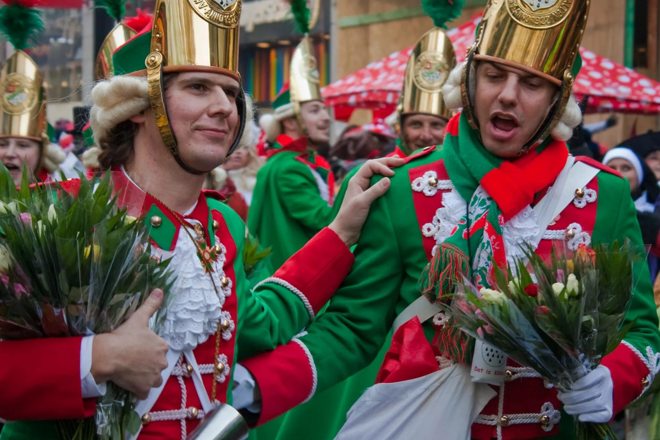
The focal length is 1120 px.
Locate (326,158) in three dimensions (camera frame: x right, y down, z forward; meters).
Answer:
(-0.04, -0.65, 11.76)

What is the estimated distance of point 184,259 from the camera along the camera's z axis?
9.78ft

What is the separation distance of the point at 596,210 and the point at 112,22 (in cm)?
242

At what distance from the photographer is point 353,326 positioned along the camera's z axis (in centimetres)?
340

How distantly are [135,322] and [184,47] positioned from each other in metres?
0.81

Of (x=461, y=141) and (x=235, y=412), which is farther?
(x=461, y=141)

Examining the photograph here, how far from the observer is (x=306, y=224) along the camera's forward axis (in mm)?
8275

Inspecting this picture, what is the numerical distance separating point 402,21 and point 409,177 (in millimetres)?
16169

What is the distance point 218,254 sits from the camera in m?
3.11

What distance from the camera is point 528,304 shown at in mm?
2799

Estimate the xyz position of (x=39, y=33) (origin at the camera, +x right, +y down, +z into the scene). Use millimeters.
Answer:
(-1941, -1250, 7489)

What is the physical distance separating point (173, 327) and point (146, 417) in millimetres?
234

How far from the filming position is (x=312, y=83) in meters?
9.46

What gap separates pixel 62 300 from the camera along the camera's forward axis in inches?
101

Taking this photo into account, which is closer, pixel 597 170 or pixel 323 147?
pixel 597 170

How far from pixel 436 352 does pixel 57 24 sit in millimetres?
28239

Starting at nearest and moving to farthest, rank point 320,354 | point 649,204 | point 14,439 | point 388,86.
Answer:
1. point 14,439
2. point 320,354
3. point 649,204
4. point 388,86

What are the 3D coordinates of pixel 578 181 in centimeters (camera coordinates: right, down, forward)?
(75, -11, 333)

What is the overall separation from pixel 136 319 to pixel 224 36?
892 mm

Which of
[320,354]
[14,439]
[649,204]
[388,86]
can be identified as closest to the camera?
[14,439]

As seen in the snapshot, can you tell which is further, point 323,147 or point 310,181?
point 323,147

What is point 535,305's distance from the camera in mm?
2803

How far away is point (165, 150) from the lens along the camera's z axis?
3.05m
